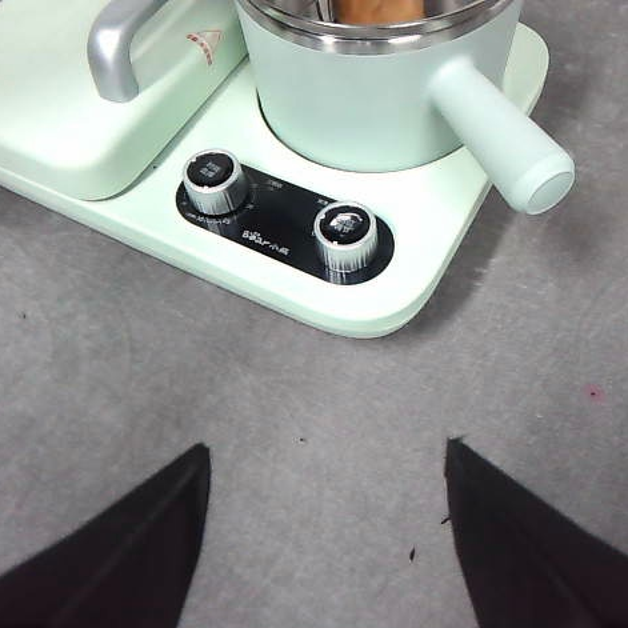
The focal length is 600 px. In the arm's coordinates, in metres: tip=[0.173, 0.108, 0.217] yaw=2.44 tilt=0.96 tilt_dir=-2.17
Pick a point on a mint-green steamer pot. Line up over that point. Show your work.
Mint-green steamer pot: at (376, 99)
Going straight down, the gripper lands at: (379, 607)
Offset right in the picture ~ 0.014 m
Offset up in the picture ~ 0.217 m
Picture right, in the arm's axes = (cos(yaw), sin(yaw)) = (cos(2.44), sin(2.44)) = (-0.764, 0.645)
Picture up, in the arm's axes = (-sin(yaw), cos(yaw)) = (-0.645, -0.764)
Move = offset right * picture right + offset up * picture up = 0.014 * (-0.764, 0.645) + 0.217 * (-0.645, -0.764) = (-0.151, -0.157) m
New position = tip + move = (0.173, 0.108) + (-0.151, -0.157) = (0.022, -0.049) m
Length of the move = sqrt((-0.151)**2 + (-0.157)**2) = 0.218 m
Lined up before moving (within 0.02 m)? 0.218 >= 0.02, so no
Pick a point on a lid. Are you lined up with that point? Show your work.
Lid: at (7, 92)
Going straight down, the gripper lands at: (379, 607)
Offset right in the picture ~ -0.205 m
Offset up in the picture ~ 0.266 m
Picture right, in the arm's axes = (cos(yaw), sin(yaw)) = (cos(2.44), sin(2.44)) = (-0.764, 0.645)
Picture up, in the arm's axes = (-sin(yaw), cos(yaw)) = (-0.645, -0.764)
Move = offset right * picture right + offset up * picture up = -0.205 * (-0.764, 0.645) + 0.266 * (-0.645, -0.764) = (-0.015, -0.335) m
New position = tip + move = (0.173, 0.108) + (-0.015, -0.335) = (0.158, -0.227) m
Length of the move = sqrt((-0.015)**2 + (-0.335)**2) = 0.335 m
Lined up (within 0.02 m)? 0.335 >= 0.02, so no
